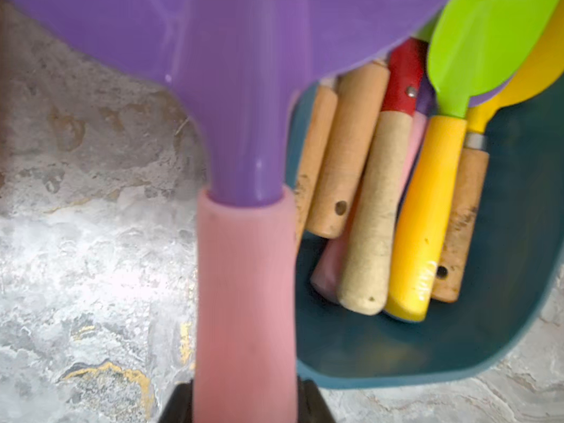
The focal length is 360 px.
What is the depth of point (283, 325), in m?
0.067
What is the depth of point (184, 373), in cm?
19.2
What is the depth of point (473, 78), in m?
0.173
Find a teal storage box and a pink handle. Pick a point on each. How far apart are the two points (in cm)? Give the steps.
Teal storage box: pixel (546, 136), depth ≈ 18.1 cm
Pink handle: pixel (247, 416), depth ≈ 6.5 cm
Gap in the image plane ≈ 16.5 cm
Depth gap = 18.1 − 6.5 = 11.6 cm
Distance = √(gap in the image plane² + depth gap²) = √(16.5² + 11.6²) = 20.2 cm
